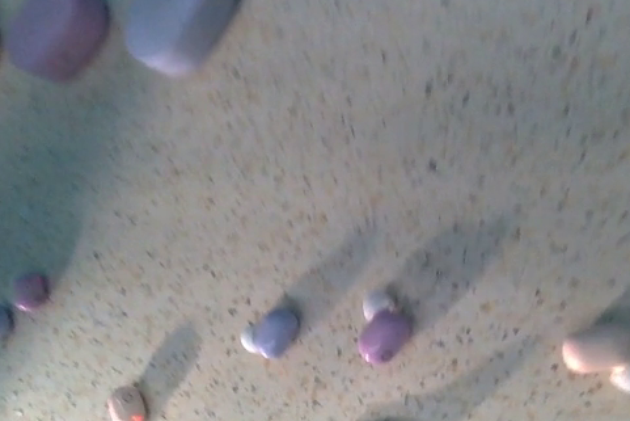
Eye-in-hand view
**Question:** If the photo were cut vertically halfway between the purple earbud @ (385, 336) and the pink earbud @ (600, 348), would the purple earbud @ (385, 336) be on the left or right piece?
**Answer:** left

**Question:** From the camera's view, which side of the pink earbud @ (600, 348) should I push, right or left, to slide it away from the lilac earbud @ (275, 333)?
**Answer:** left

